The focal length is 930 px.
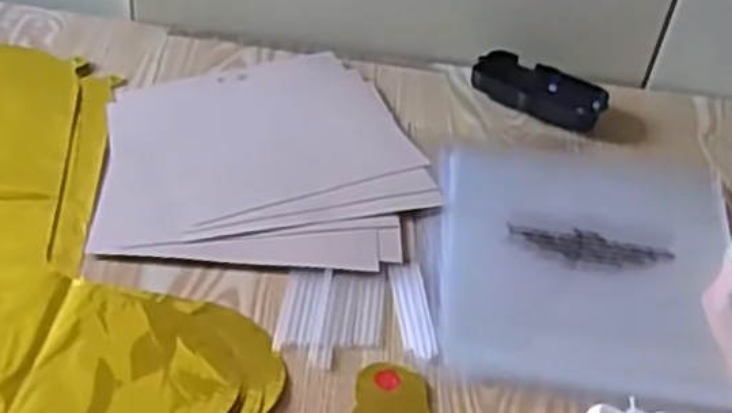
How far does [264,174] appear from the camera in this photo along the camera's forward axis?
2.246 ft

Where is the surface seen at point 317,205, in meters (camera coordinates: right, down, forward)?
(-0.036, 0.000, 0.666)

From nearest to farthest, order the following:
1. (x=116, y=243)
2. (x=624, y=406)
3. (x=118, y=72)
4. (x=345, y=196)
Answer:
(x=624, y=406) < (x=116, y=243) < (x=345, y=196) < (x=118, y=72)

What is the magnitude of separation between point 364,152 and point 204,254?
16.7 centimetres

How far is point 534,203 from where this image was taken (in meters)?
0.69

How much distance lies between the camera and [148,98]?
0.74 meters

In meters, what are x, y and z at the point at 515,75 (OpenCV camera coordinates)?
(0.126, -0.110, 0.801)

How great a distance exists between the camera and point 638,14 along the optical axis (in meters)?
0.82

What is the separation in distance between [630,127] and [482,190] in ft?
0.58

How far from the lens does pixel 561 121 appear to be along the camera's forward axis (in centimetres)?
78.2

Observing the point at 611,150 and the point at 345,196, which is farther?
the point at 611,150

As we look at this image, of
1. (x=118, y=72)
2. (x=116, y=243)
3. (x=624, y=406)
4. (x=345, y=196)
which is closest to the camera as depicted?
(x=624, y=406)

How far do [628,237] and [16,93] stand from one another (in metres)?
0.48

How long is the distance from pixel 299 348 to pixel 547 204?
0.24 meters

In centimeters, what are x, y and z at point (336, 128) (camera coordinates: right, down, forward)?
(-2.4, -6.2, 74.1)

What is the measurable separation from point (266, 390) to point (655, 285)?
0.946 ft

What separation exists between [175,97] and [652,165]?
386 mm

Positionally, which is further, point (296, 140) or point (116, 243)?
point (296, 140)

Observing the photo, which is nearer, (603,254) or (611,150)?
(603,254)

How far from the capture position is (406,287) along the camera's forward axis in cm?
61.1

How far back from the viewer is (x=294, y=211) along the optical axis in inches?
25.92

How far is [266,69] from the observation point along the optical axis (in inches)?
31.40

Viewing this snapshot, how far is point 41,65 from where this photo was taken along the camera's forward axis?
2.482 ft
